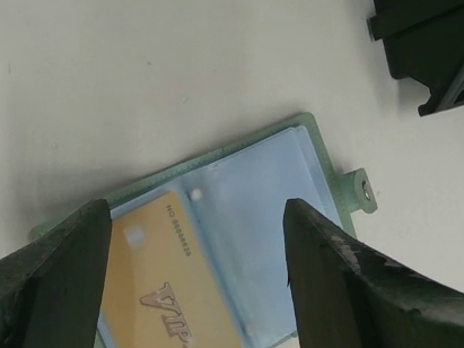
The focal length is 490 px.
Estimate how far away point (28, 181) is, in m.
0.21
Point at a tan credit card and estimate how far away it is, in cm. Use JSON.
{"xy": [169, 323], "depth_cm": 21.0}
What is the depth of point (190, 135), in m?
0.24
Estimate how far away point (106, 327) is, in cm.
19.7
